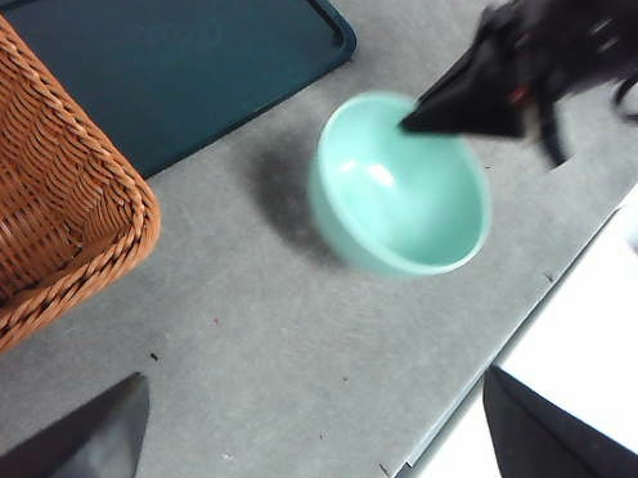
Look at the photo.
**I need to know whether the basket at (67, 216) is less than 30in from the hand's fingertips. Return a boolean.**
True

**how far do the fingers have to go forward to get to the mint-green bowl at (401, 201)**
12.2in.

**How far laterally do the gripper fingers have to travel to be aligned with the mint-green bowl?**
2.4in right.

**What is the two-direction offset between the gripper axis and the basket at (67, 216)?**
5.9in left, 1.3in down.

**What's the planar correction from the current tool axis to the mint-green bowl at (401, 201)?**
2.4in right, 1.9in down.

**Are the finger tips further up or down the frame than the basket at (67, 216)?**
Down.

